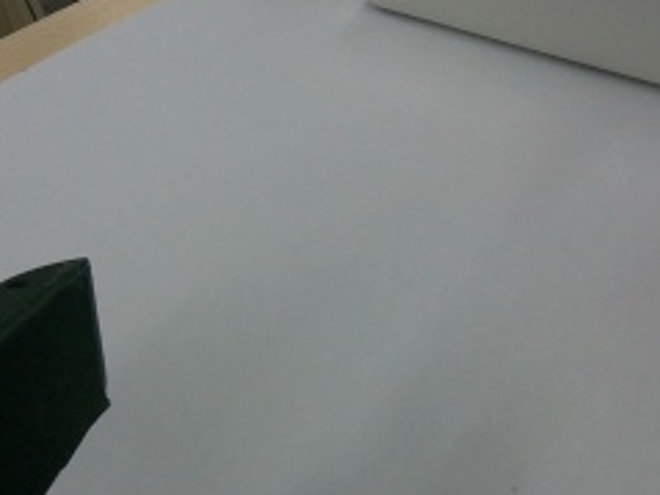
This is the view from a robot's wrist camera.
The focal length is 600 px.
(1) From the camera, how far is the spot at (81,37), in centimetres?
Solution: 43.3
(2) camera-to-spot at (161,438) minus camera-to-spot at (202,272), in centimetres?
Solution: -4.8
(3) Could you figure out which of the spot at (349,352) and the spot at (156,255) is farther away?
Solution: spot at (156,255)
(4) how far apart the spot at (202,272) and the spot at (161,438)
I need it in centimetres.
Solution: 7.2
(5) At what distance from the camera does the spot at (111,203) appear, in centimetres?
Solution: 28.6
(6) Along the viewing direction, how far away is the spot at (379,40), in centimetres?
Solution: 36.8
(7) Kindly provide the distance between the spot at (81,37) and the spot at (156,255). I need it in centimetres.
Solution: 25.4
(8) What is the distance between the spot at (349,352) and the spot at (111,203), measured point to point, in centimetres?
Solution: 14.1
